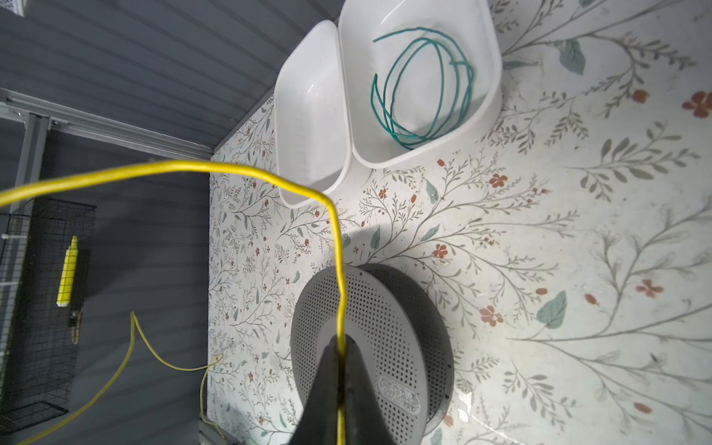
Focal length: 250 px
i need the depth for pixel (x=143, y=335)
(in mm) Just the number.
648
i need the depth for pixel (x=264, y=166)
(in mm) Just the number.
573
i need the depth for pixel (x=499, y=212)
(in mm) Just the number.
249
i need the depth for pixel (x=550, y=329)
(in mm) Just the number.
215
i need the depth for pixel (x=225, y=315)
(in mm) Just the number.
641
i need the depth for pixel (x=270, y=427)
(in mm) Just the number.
473
